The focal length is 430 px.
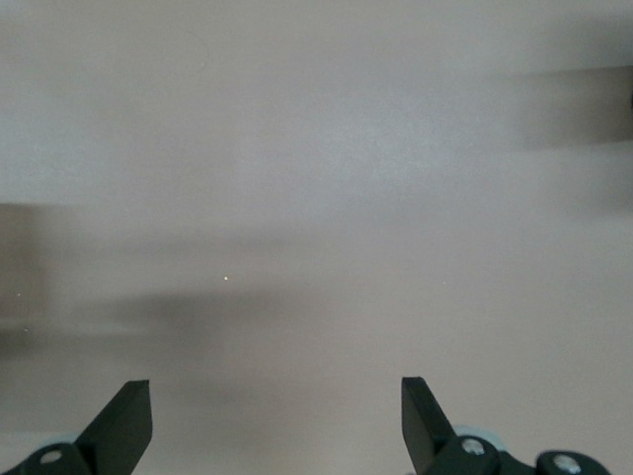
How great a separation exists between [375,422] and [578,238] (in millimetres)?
386

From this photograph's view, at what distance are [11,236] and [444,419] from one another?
2.237 feet

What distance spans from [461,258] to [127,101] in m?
0.512

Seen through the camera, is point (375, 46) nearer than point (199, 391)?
Yes

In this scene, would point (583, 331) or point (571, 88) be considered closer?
point (571, 88)

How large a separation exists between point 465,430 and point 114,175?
623 mm

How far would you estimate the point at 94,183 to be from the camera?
23.33 inches

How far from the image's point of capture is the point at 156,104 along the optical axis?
579 mm

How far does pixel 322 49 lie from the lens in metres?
0.568

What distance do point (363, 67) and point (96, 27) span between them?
37.0cm

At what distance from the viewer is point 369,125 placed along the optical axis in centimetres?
57.8

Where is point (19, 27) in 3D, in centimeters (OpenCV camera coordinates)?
(-41.1, -29.1, 56.9)

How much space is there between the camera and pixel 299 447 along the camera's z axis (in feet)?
2.079

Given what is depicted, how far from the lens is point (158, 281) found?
1.994ft

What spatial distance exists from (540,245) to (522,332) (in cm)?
12.6

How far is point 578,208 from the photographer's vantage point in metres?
0.587

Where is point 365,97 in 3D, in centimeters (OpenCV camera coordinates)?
(6.6, -18.9, 57.4)

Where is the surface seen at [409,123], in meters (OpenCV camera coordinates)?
(0.126, -0.154, 0.578)

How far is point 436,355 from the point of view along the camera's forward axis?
61.4 cm

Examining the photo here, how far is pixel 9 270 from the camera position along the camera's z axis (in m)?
0.609

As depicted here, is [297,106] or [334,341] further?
[334,341]
